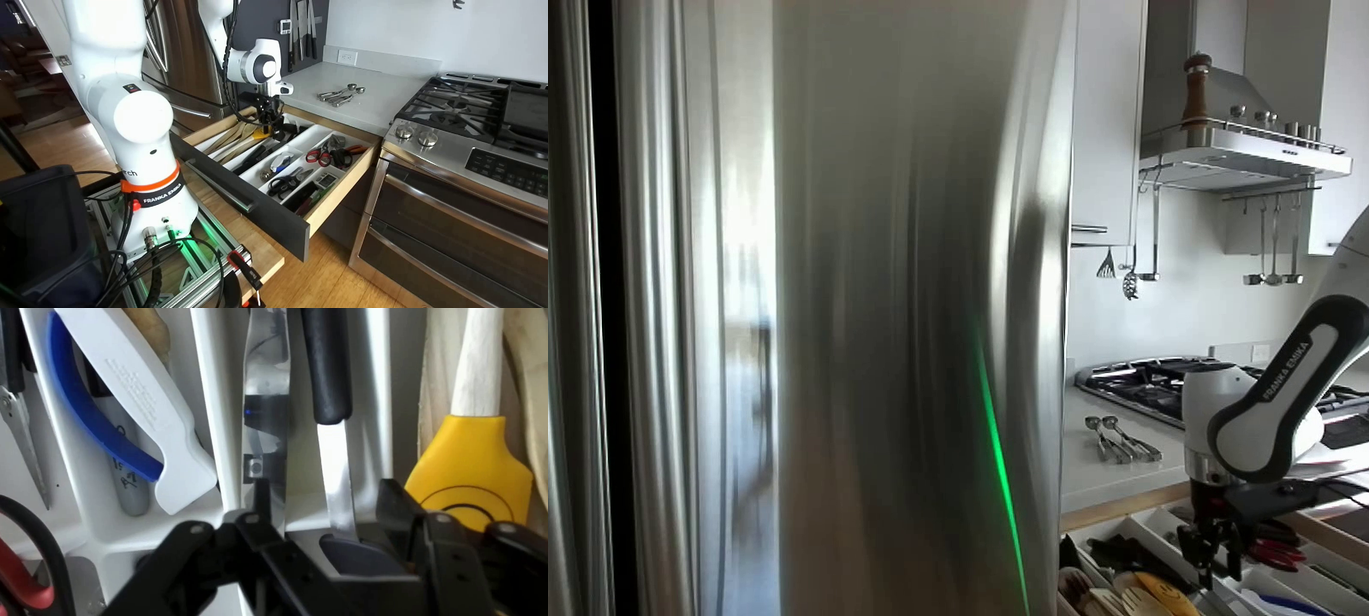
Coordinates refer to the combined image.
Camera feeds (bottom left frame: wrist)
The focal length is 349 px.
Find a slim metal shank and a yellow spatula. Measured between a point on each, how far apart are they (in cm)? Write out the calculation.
Slim metal shank: pixel (335, 466), depth ~ 20.5 cm
Yellow spatula: pixel (470, 475), depth ~ 16.7 cm
Gap in the image plane ~ 5.6 cm
Depth gap = 20.5 - 16.7 = 3.8 cm
Distance = sqrt(gap in the image plane**2 + depth gap**2) = sqrt(5.6**2 + 3.8**2) = 6.8 cm
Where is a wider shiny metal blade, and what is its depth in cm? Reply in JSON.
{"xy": [266, 361], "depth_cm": 20.5}
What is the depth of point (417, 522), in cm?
13.1
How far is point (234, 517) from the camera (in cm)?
12.5
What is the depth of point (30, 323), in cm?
19.4
